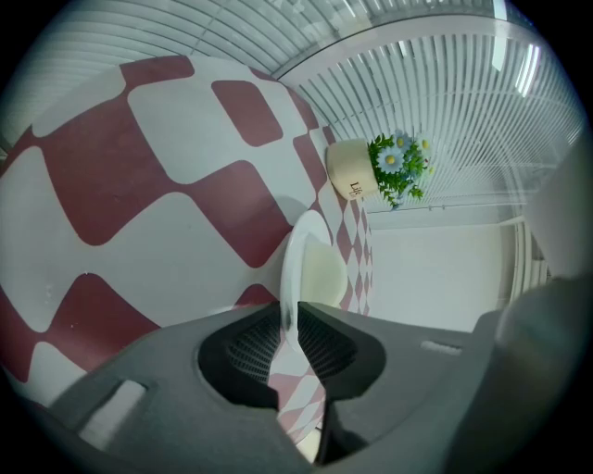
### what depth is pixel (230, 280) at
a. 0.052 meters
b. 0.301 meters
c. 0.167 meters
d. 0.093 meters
d

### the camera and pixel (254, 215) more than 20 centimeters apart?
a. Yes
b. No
b

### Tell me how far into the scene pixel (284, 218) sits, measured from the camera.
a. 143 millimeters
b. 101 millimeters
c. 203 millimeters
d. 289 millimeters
a

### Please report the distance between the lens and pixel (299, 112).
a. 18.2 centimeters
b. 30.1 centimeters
a

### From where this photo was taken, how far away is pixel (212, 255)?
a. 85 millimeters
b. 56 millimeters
a

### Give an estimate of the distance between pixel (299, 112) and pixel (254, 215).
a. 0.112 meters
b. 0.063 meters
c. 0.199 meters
c

